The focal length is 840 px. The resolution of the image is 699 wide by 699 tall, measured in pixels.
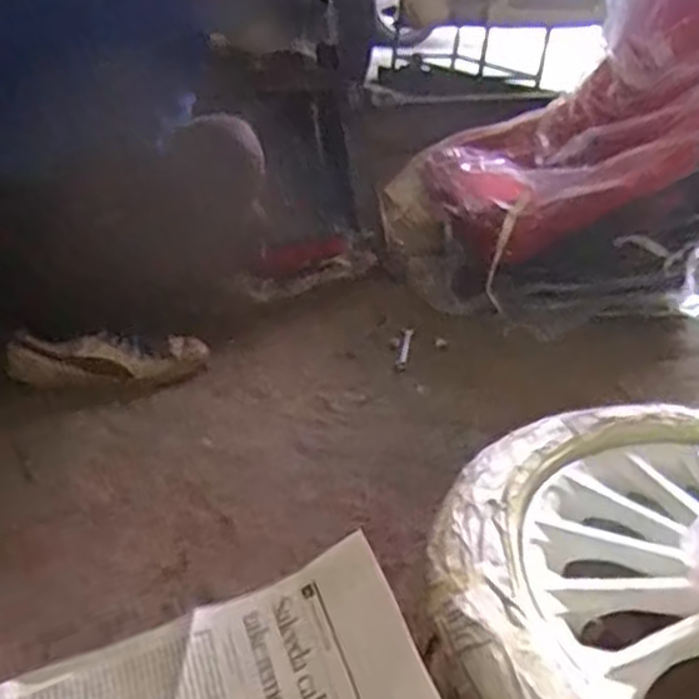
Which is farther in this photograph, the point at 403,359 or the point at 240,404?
the point at 403,359

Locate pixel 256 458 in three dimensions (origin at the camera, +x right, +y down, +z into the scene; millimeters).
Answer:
(-127, 149, 1195)

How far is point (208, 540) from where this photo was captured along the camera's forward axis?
1.051 meters

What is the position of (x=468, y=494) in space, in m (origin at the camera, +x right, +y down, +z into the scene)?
(0.110, 0.132, 0.782)

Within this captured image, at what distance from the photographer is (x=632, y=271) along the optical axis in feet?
5.573

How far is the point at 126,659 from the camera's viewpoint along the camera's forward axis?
0.574 meters

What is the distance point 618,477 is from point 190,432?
0.619 meters

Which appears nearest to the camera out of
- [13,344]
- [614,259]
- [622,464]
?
[622,464]

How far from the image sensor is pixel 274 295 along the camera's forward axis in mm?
1655

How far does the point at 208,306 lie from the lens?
1611 mm

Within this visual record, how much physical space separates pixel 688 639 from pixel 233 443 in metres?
0.707

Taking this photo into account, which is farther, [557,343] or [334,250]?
[334,250]

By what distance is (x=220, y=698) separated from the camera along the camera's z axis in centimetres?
54.4

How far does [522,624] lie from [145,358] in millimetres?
857

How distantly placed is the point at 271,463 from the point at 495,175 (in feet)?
2.691

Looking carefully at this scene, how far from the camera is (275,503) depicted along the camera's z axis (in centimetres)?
110.2

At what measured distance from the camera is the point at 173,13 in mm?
1284

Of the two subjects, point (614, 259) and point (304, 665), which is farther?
point (614, 259)

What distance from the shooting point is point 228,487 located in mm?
1127

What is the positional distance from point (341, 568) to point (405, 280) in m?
1.274

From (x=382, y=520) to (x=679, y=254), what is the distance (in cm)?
101.9

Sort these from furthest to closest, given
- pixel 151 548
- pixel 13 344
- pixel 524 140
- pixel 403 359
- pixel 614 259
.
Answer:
pixel 524 140 > pixel 614 259 > pixel 403 359 > pixel 13 344 > pixel 151 548

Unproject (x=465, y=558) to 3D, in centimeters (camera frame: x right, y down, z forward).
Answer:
(9.6, 17.1, 70.4)
